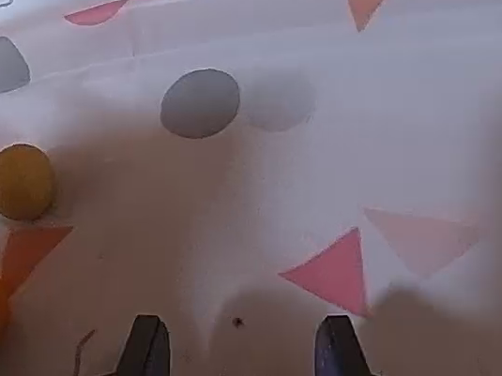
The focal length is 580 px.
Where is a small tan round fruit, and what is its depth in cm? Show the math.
Pixel: (21, 176)
Edges: (20, 143), (20, 219)
Size in the image = 219 − 143 = 76 px
Physical size ≈ 2.6 cm
Depth = focal length × physical size ÷ size in the image = 580 × 2.6 ÷ 76 = 19.8 cm
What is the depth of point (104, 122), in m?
0.214
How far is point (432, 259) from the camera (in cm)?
15.0
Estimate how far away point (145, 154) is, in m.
0.200
